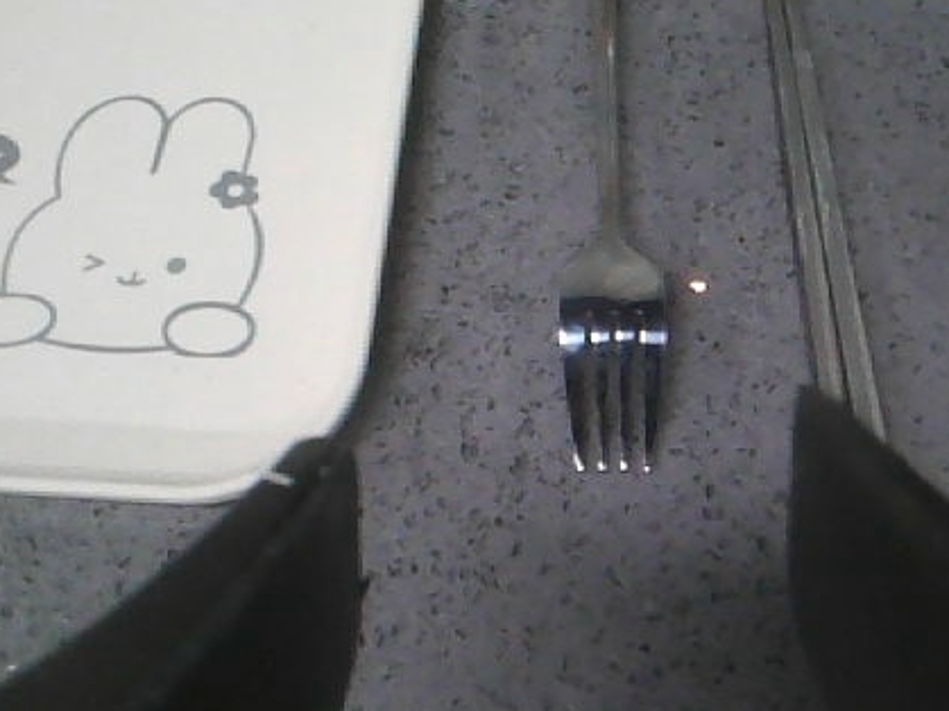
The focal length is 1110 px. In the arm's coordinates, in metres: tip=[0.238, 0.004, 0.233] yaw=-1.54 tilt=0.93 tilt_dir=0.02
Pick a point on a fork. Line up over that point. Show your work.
Fork: at (614, 288)
Where the gripper would land: (589, 706)
Offset right in the image ≈ 0.009 m
Offset up in the image ≈ 0.087 m
Image right, in the arm's axes = (cos(yaw), sin(yaw)) = (cos(-1.54), sin(-1.54)) = (0.031, -1.000)
Image up, in the arm's axes = (-sin(yaw), cos(yaw)) = (1.000, 0.031)
Move = offset right * image right + offset up * image up = 0.009 * (0.031, -1.000) + 0.087 * (1.000, 0.031) = (0.087, -0.006) m
New position = tip + move = (0.238, 0.004) + (0.087, -0.006) = (0.325, -0.002) m
Distance to move = sqrt(0.087^2 + (-0.006)^2) = 0.087 m
Lined up to begin with (within 0.02 m)? 0.087 >= 0.02, so no
